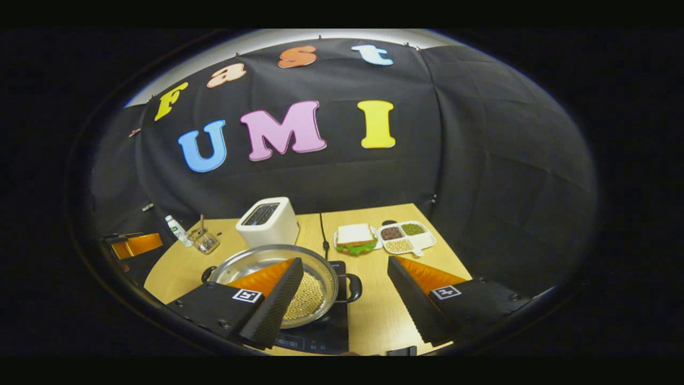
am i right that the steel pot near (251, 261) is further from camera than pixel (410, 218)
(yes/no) no
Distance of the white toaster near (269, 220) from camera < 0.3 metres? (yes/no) no
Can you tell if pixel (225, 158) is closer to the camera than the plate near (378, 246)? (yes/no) no
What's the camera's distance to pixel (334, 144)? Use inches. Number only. 24.2
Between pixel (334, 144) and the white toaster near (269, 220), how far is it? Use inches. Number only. 16.7
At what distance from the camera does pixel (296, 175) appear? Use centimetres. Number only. 68.1
